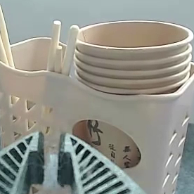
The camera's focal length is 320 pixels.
3D distance between the spot at (x=27, y=6) and the basket at (x=111, y=115) - 0.314 meters
the basket at (x=111, y=115) distance from lens - 0.193 meters
straight-line distance the spot at (x=190, y=16) to the spot at (x=141, y=180) - 0.292 meters
distance between the spot at (x=185, y=38) and the spot at (x=28, y=167) - 0.134 meters
